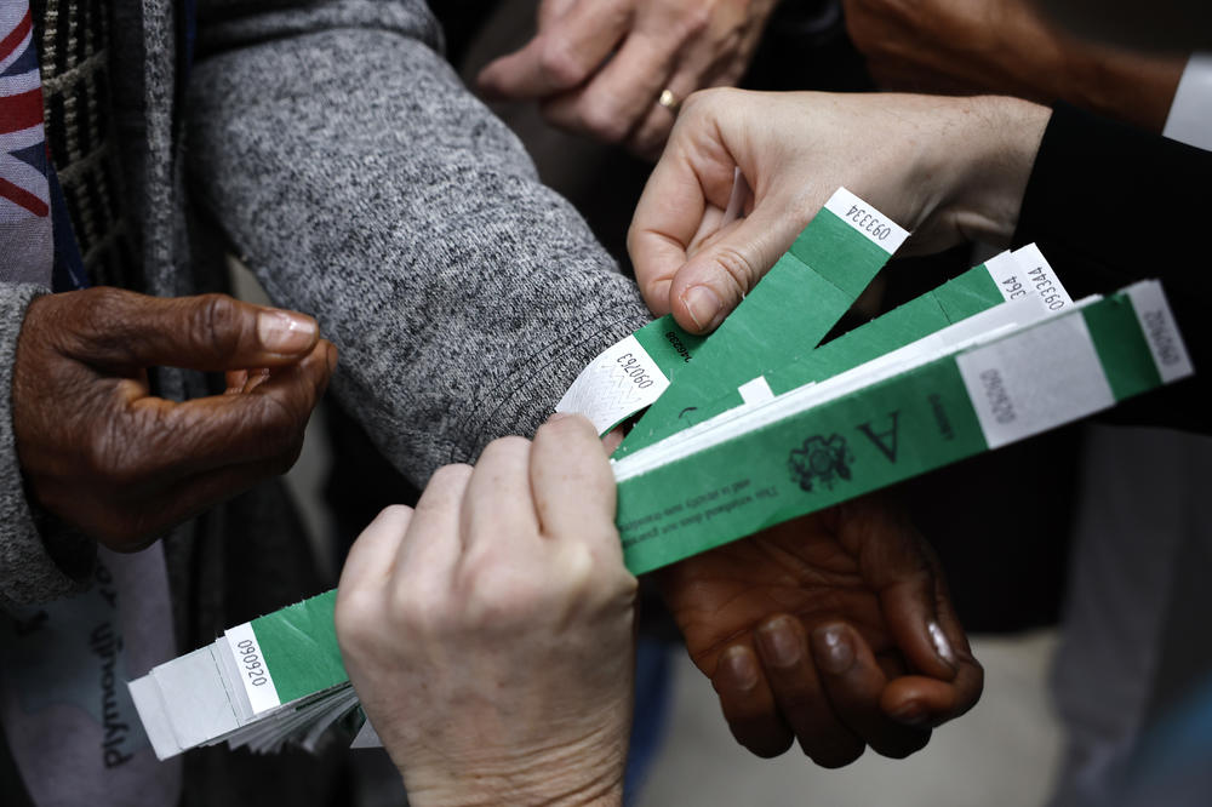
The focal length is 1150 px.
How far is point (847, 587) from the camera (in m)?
0.319
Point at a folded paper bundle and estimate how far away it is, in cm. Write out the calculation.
Pixel: (748, 436)
Edges: (137, 705), (1155, 284)
Size in pixels = sqrt((1155 - 137)^2 + (705 - 284)^2) = 1102 px
Real size ≈ 27.0 cm
Depth = focal length * real size / size in pixels = 1150 * 27.0 / 1102 = 28.2 cm
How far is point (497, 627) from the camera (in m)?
0.264
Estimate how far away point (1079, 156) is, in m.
0.342
